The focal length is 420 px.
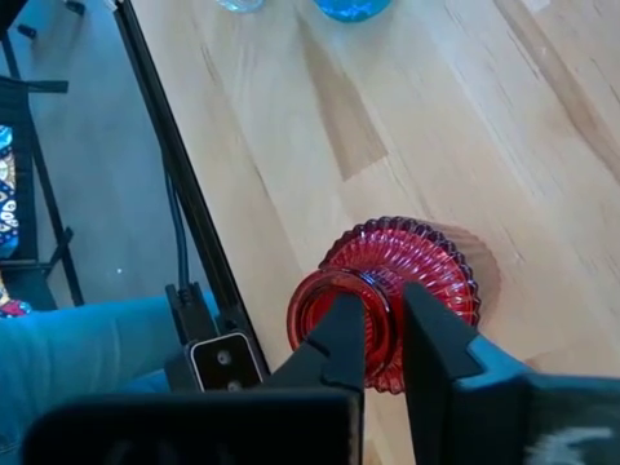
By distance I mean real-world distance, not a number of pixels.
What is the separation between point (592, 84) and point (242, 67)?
207 mm

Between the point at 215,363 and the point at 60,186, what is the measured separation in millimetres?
1883

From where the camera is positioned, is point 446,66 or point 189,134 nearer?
point 446,66

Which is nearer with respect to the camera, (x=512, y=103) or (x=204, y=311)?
(x=512, y=103)

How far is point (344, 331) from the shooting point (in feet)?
0.26

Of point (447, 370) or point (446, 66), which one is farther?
point (446, 66)

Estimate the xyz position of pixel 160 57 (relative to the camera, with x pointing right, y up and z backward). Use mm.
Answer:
(-113, 133, -325)

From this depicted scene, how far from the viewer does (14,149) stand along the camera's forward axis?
188.9cm

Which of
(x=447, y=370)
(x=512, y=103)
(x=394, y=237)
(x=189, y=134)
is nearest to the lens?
(x=447, y=370)

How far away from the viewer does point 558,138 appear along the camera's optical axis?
0.614 ft

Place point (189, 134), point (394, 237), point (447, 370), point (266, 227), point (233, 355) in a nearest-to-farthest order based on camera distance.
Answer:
point (447, 370), point (394, 237), point (233, 355), point (266, 227), point (189, 134)

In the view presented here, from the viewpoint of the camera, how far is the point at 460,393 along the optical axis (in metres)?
0.06

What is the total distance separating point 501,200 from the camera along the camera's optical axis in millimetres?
200

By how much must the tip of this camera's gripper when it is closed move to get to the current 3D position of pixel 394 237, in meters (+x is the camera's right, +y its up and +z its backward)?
(0.007, 0.017, -0.015)

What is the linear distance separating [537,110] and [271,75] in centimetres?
16.1

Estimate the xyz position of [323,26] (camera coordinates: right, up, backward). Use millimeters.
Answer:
(9, 125, -252)

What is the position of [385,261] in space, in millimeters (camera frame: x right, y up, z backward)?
(22, -8, -119)

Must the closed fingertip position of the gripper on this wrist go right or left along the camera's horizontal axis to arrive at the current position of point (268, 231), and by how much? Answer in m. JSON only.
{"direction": "left", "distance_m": 0.045}

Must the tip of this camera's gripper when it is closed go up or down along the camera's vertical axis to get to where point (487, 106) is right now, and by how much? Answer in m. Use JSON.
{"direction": "up", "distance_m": 0.082}

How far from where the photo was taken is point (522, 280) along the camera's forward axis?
195mm

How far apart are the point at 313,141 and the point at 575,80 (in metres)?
0.14

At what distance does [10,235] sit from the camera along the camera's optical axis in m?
1.78

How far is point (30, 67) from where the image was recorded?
1.94 metres

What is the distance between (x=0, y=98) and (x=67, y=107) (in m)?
0.41

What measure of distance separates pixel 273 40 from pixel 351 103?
74mm

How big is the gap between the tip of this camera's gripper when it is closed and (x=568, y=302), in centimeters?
12.8

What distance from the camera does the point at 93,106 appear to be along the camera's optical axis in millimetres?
1702
